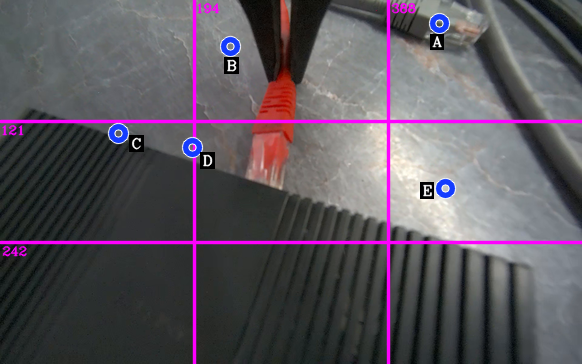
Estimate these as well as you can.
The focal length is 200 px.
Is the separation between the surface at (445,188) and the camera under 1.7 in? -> Nope
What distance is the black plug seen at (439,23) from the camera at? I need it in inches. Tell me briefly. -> I'd estimate 3.6 in.
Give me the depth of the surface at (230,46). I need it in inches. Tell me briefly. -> About 4.3 in from the camera.
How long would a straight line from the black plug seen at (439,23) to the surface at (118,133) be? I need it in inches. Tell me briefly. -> They're about 6.1 in apart.
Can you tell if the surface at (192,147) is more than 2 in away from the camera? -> Yep
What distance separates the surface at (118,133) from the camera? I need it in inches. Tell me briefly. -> Depth: 3.7 in.
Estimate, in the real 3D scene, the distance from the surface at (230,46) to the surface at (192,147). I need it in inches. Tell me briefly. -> About 2.3 in.
